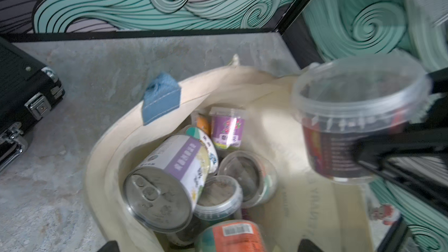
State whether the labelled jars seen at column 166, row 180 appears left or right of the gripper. Left.
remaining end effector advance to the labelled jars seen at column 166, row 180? 79 millimeters.
